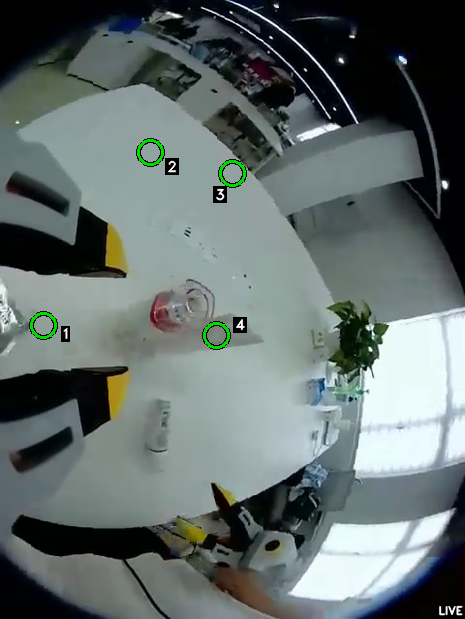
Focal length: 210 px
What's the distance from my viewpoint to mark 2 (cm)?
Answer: Estimated at 35 cm.
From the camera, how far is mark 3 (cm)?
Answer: I'd say 60 cm.
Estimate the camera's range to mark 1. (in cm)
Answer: 19 cm or so.
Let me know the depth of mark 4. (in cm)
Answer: Estimated at 20 cm.
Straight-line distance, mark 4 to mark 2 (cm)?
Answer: 46 cm or so.
